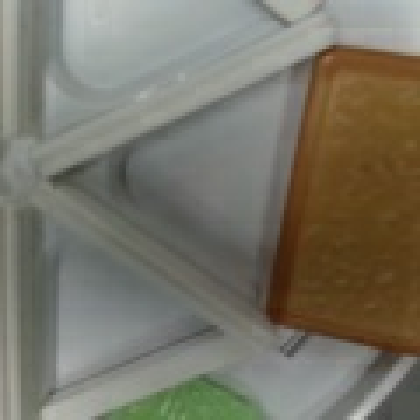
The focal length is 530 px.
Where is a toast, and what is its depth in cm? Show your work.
Location: (355, 197)
Edges: (343, 50), (343, 337)
Size in the image = 337 - 50 = 287 px
Actual size ≈ 8.2 cm
Distance = focal length * actual size / size in the image = 530 * 8.2 / 287 = 15.1 cm
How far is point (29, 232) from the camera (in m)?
0.155
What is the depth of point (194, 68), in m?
0.145
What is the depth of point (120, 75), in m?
0.151
